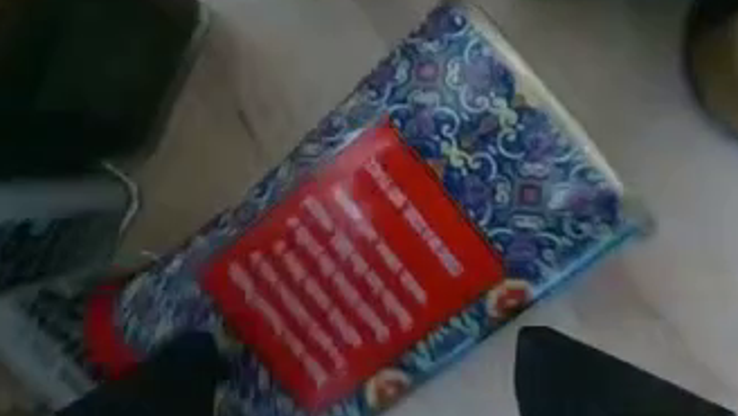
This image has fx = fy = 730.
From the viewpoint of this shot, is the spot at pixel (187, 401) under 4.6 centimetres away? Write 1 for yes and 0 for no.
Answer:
0
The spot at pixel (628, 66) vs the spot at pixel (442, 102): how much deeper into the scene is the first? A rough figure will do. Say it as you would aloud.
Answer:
Six centimetres.
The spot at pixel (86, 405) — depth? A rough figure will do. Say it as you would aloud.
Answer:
Seven centimetres.
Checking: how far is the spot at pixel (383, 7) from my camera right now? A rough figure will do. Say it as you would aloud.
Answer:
Seventeen centimetres.
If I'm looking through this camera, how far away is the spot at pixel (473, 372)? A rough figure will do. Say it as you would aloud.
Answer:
Seventeen centimetres.
